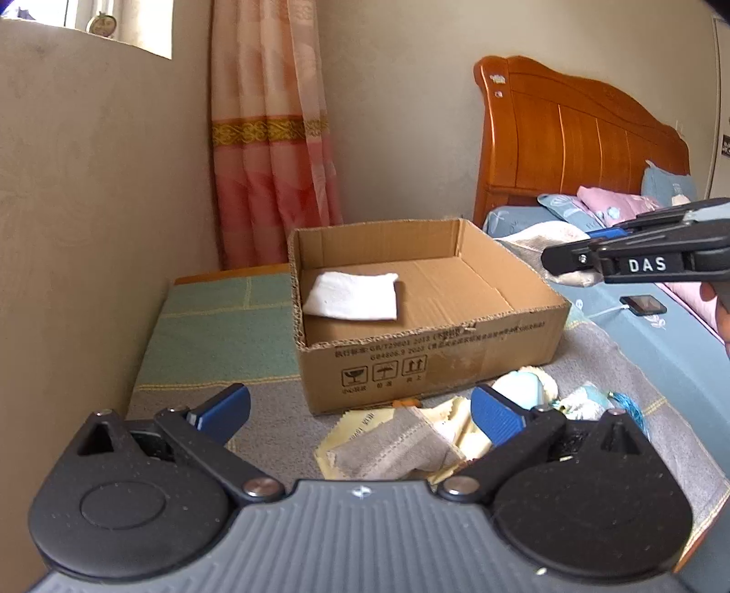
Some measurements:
[request] What depth would a depth sensor at the camera report for the spot at pixel (477,347) (cm)?
[reply] 27.8 cm
[request] The spot at pixel (502,415) or the spot at pixel (287,195), farther from camera?
[reply] The spot at pixel (287,195)
[request] what depth is the spot at pixel (347,386) at
[cm]
[reply] 26.6 cm
